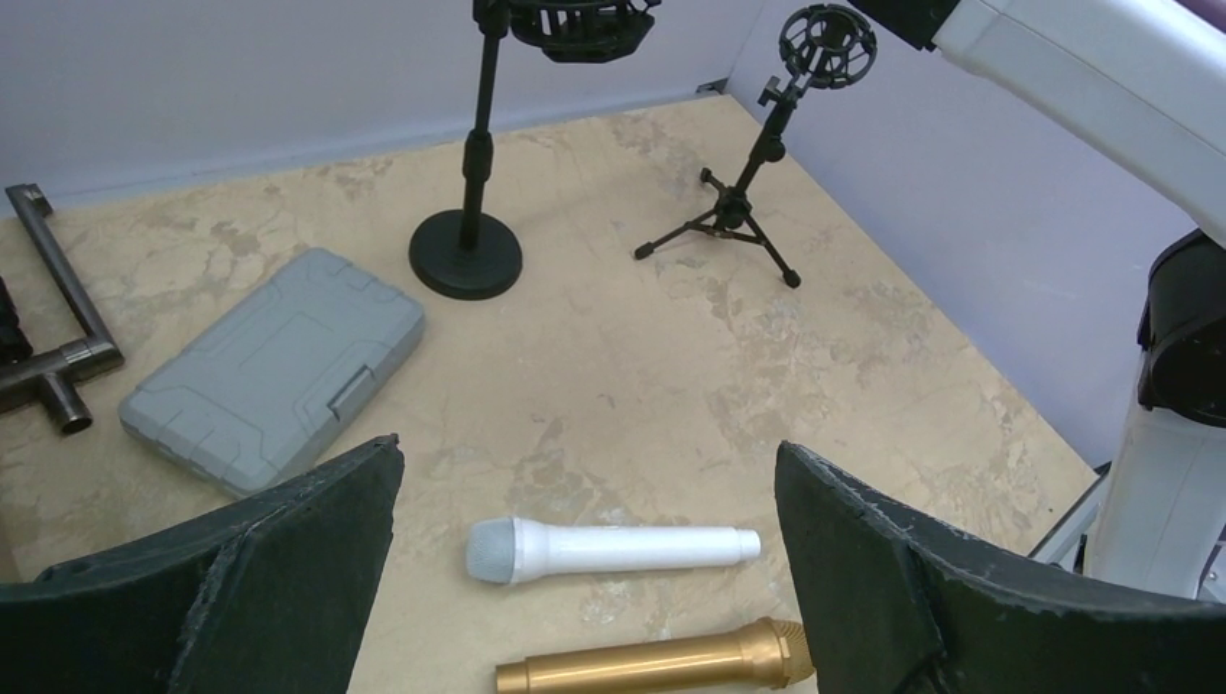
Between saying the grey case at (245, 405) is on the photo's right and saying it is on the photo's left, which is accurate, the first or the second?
the second
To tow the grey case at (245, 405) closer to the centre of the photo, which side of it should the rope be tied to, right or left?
right
